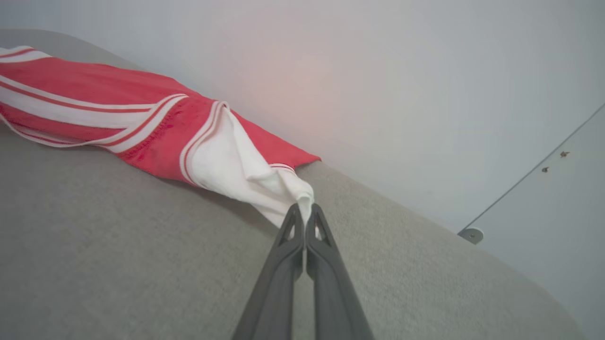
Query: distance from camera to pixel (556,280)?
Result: 45.0 cm
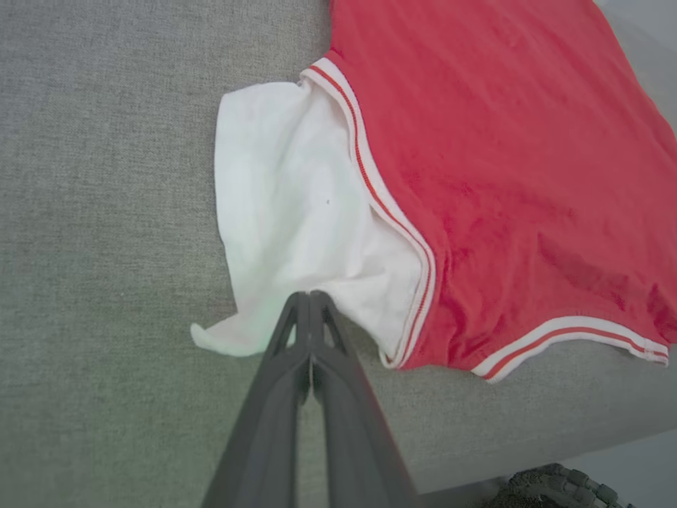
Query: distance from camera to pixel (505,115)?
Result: 21.3 cm
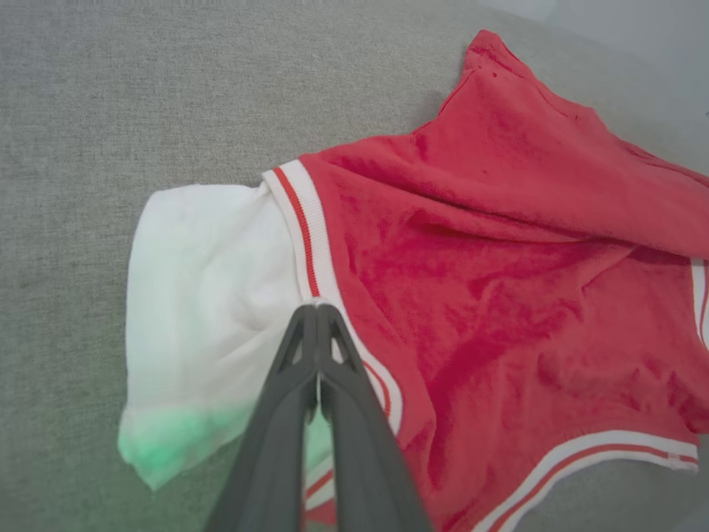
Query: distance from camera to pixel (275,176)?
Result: 14.4 cm
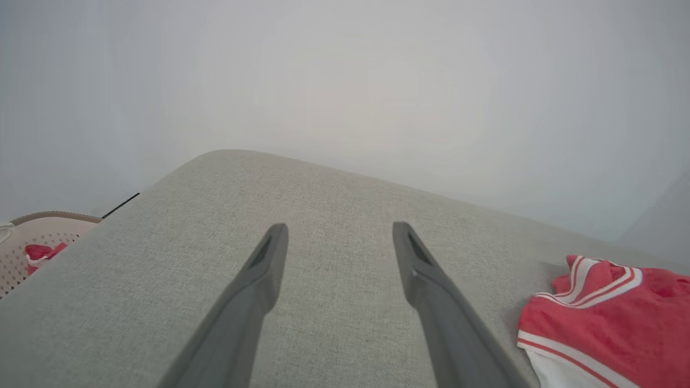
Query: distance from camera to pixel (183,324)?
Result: 20.8 cm
